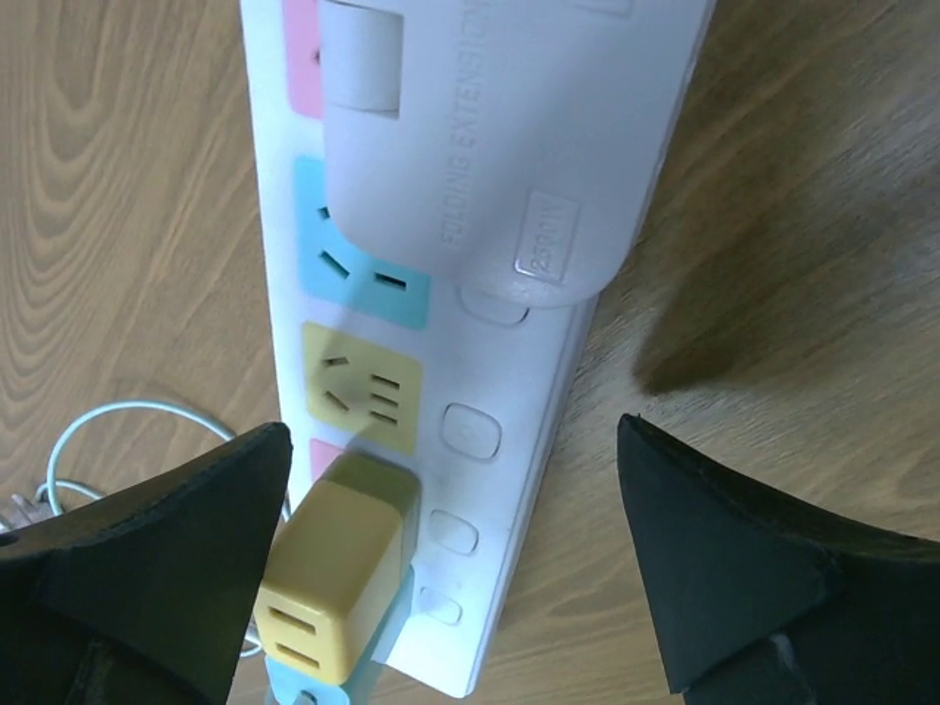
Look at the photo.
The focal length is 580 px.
Q1. What camera-frame translation would place the long white power strip at (406, 366) exactly where the socket at (363, 388) is (left/right, up/down, forward/back)?
A1. left 1.1cm / down 0.6cm / forward 0.9cm

Q2. When the yellow plug at (344, 550) is moved over to the white plug at (501, 131), does it end up farther from the camera or closer to it?
1. closer 2. farther
A2. 1

Q3. The white plug at (501, 131) is the destination. Which way should the yellow plug at (344, 550) be pushed: left or right?
1. right 2. left
A3. 1

